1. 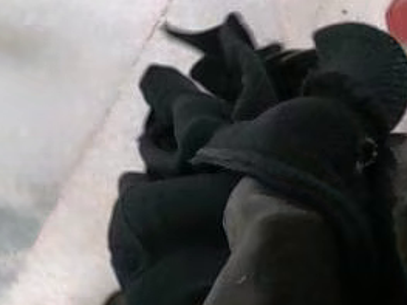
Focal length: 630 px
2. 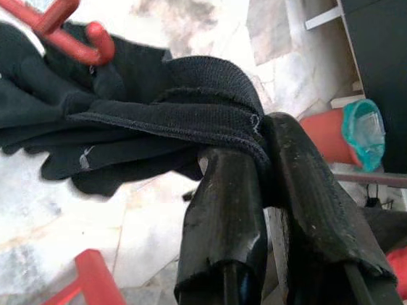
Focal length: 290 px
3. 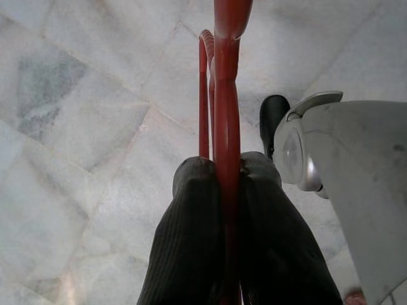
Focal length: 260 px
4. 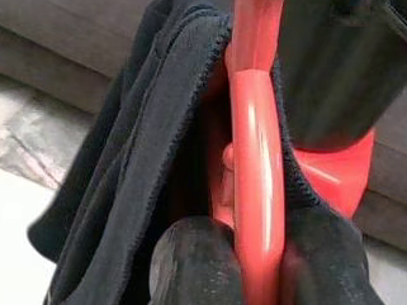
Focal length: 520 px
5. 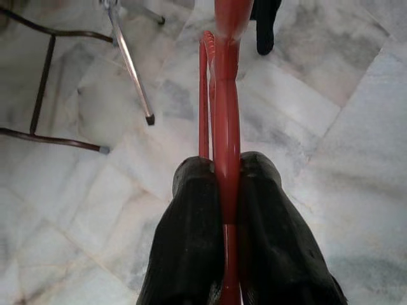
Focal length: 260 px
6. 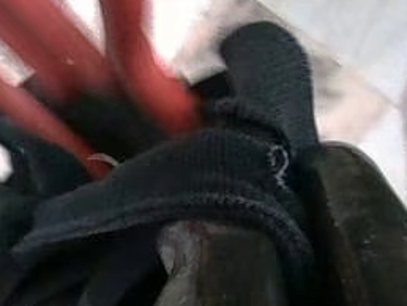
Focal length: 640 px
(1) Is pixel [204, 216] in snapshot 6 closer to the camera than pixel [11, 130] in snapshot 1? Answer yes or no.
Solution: Yes.
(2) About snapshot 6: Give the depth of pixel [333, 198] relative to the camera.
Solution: 7.7 centimeters.
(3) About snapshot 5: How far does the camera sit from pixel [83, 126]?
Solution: 89.6 centimeters.
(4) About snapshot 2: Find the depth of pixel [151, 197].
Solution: 86.2 centimeters.
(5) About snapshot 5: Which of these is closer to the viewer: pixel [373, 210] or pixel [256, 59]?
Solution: Pixel [373, 210].
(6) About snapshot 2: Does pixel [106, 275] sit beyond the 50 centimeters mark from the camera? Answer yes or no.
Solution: Yes.
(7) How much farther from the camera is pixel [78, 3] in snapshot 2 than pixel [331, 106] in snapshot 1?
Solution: 2.1 centimeters.
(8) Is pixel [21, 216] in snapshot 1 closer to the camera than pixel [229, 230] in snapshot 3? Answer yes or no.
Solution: No.
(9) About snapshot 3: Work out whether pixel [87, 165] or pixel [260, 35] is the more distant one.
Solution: Pixel [87, 165].
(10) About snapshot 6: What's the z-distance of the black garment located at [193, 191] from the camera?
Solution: 7.9 centimeters.
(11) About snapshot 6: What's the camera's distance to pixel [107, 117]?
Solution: 11.0 centimeters.
